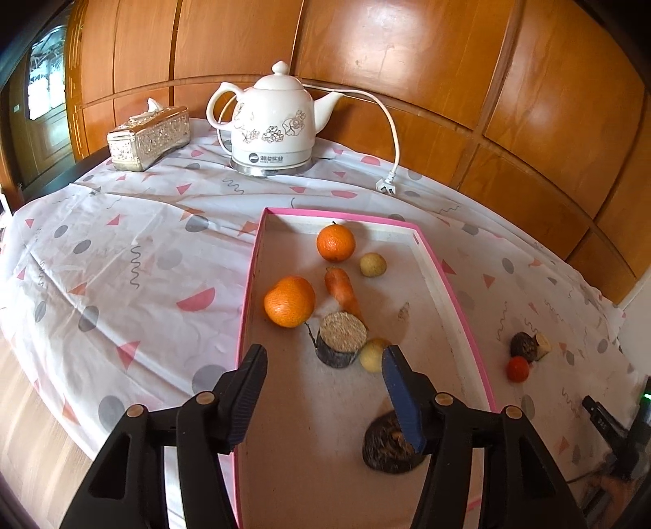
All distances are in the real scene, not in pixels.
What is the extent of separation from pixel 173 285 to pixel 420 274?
265mm

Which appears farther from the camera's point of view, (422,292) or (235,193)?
(235,193)

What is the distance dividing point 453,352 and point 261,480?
19.5 cm

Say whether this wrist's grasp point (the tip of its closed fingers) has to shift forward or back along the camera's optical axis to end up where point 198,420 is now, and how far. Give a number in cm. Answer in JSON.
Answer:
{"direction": "back", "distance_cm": 7.2}

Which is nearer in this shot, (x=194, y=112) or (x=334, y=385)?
(x=334, y=385)

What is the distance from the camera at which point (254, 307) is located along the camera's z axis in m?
0.207

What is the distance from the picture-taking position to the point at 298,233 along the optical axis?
0.282 metres

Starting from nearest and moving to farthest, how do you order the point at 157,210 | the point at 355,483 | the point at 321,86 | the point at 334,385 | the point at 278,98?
the point at 355,483, the point at 334,385, the point at 157,210, the point at 278,98, the point at 321,86

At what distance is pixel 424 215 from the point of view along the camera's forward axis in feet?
1.115

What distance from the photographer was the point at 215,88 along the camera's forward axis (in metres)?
0.434

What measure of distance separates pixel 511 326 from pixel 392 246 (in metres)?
0.199

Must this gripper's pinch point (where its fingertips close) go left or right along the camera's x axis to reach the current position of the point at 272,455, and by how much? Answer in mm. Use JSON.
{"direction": "left", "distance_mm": 33}

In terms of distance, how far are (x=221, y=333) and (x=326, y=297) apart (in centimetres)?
9.9

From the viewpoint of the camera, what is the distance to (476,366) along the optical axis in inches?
6.88

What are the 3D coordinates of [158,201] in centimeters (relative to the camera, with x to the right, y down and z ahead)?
(-23.5, -11.7, 28.6)

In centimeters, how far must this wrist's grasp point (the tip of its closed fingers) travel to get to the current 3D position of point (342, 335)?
4.6

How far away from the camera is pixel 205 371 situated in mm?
164

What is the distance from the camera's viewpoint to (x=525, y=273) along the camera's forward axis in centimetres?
34.5

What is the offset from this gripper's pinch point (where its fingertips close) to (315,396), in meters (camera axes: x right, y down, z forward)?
(-0.005, 0.047, 0.037)

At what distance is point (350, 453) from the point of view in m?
0.142

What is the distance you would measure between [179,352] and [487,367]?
0.290m

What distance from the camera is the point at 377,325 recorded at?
219 millimetres

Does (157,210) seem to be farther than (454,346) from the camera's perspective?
Yes

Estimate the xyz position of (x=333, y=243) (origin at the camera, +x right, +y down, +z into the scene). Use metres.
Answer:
(0.010, -0.038, 0.238)

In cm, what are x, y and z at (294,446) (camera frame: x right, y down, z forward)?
(-1.9, 10.9, 14.0)

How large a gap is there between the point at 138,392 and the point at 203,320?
3.34 inches

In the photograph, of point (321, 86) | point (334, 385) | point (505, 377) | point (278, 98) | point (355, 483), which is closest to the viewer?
point (355, 483)
